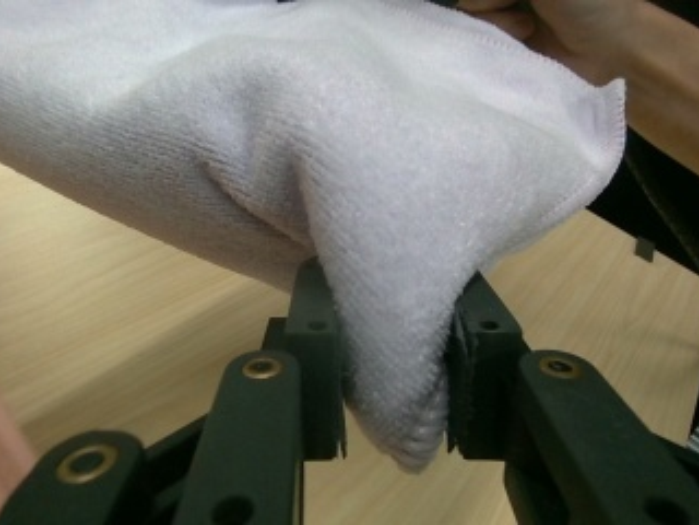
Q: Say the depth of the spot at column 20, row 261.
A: 31.1 centimeters.
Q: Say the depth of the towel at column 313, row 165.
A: 8.8 centimeters.
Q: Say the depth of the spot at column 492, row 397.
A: 7.9 centimeters.
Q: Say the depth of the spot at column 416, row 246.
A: 8.9 centimeters.
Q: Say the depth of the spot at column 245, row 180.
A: 9.5 centimeters.
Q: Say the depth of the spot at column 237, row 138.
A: 9.3 centimeters.
